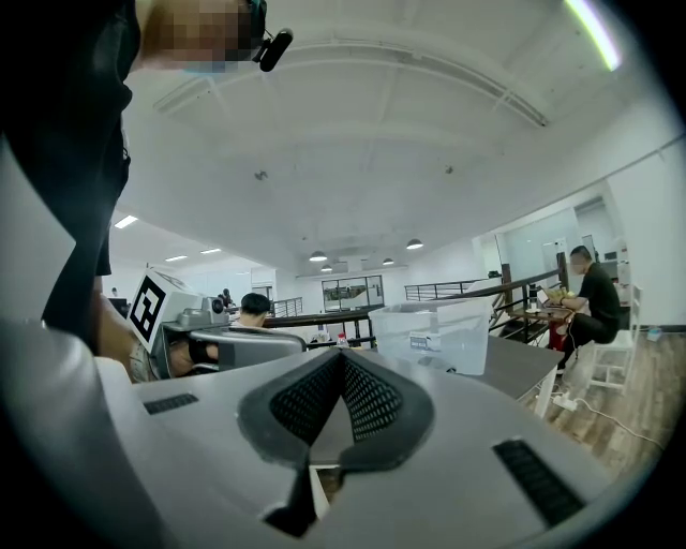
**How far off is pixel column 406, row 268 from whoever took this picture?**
~8.76 meters.

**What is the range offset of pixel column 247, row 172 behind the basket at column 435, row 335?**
~1.82 meters.

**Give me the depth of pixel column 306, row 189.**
~3.42 meters.

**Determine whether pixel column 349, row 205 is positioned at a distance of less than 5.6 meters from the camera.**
Yes.

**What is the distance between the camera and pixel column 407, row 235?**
~6.39 meters.

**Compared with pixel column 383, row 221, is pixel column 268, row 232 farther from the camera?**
No.

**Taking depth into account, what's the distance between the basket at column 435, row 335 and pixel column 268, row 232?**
~4.90 meters.

